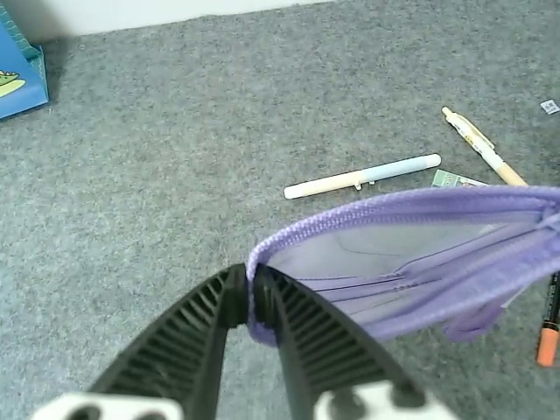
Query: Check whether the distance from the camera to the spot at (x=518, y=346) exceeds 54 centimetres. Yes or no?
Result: No.
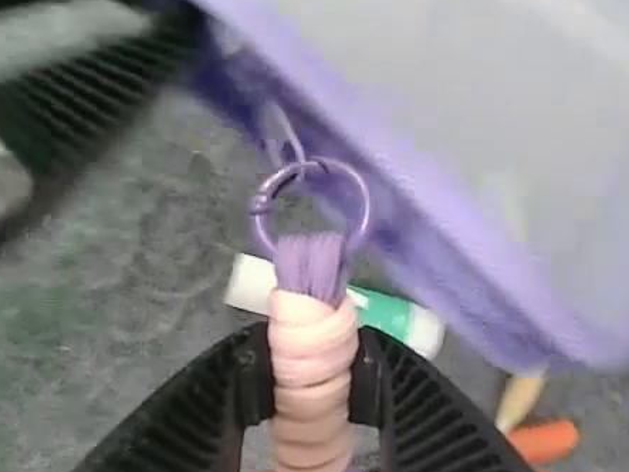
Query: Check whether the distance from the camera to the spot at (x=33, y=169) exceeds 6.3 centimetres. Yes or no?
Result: Yes.
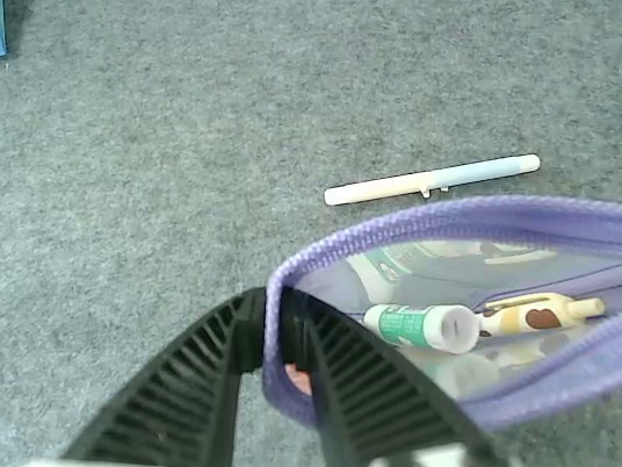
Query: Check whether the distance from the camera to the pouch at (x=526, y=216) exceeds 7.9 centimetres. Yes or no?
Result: Yes.
